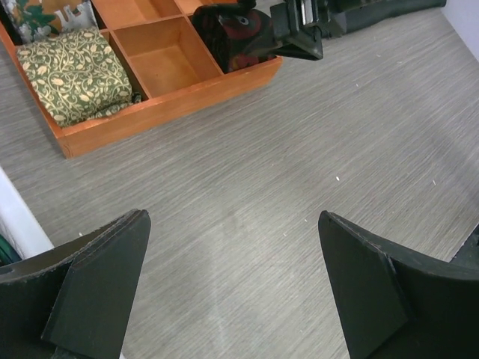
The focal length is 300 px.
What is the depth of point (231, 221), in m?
0.318
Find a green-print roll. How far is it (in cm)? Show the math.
Position in the image: (71, 75)
Edge pixels: (57, 36), (97, 117)
Size in pixels = √((97 − 57)² + (117 − 36)²) = 90 px
Real size ≈ 7.1 cm
Distance = focal length × real size / size in pixels = 300 × 7.1 / 90 = 23.7 cm
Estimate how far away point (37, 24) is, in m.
0.250
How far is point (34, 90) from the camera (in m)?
0.218
